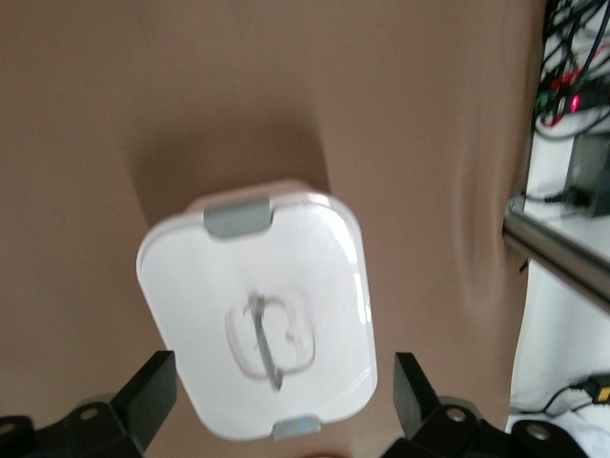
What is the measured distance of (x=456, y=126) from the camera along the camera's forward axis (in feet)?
1.67

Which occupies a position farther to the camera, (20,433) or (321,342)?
(321,342)

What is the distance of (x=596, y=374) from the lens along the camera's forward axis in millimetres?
770

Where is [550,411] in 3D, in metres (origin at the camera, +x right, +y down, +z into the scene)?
(0.530, 0.391, 0.801)

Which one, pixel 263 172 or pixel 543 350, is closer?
pixel 263 172

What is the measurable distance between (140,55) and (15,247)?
1.022 ft

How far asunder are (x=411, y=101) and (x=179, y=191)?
33.0 cm

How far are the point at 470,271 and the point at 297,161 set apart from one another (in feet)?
1.13

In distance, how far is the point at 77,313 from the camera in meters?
0.55

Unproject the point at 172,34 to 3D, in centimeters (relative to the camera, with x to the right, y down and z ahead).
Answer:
(-15.6, -22.7, 42.0)

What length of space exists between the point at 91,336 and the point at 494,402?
30.36 inches

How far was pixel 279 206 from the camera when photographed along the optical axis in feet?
1.18

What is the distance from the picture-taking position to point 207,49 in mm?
430

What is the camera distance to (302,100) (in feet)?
1.54

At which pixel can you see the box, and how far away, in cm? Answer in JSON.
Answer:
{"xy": [219, 277], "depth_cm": 38.0}

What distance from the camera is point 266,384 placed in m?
0.45

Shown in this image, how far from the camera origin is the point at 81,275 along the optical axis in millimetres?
526

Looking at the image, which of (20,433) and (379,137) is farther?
(379,137)
